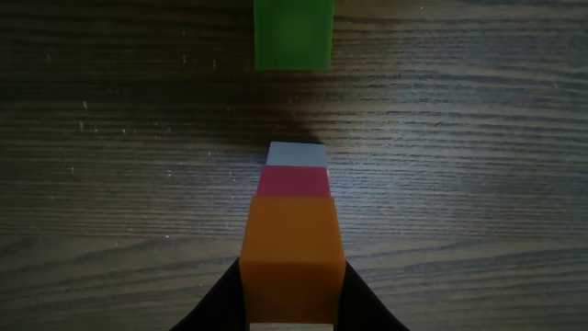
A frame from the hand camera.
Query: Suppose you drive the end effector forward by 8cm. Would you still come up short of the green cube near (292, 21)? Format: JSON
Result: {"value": false}
